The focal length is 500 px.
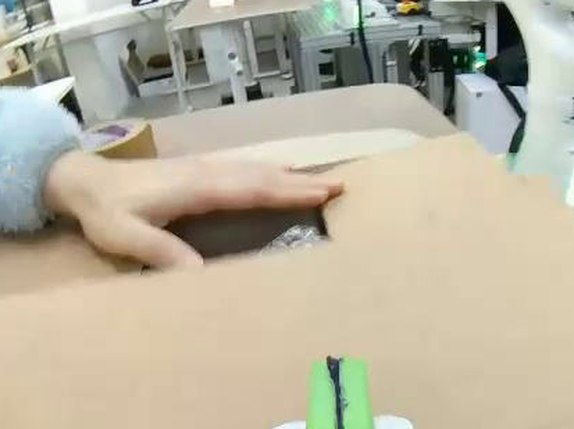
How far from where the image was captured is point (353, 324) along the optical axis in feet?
0.661

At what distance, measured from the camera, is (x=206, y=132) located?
27.65 inches

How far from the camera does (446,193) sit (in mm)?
280

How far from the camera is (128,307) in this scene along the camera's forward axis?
0.225 m

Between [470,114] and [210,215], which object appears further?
[470,114]

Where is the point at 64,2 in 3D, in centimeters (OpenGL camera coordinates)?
(-162.8, 157.6, -322.4)

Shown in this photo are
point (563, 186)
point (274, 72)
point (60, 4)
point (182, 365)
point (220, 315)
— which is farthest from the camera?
point (274, 72)

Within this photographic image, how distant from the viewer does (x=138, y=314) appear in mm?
221

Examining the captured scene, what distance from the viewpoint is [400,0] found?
7.515ft

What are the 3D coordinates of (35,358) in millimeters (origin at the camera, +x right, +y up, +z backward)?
(-114, -63, -200)

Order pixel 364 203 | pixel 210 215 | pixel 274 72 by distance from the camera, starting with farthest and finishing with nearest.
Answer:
1. pixel 274 72
2. pixel 210 215
3. pixel 364 203

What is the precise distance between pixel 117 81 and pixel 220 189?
4.065 meters

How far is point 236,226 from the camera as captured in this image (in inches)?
12.55

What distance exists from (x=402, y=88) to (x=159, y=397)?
682 millimetres

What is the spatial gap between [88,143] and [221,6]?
1695 mm

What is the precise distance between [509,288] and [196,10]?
84.95 inches

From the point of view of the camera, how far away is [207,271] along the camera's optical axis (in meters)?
0.243

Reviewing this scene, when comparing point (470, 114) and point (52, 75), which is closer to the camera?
point (470, 114)

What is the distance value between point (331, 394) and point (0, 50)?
14.024 ft

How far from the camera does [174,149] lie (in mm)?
666

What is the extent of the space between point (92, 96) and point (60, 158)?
150.02 inches

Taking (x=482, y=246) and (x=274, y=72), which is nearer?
(x=482, y=246)

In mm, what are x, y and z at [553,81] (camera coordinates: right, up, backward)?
(356, 184, -595)
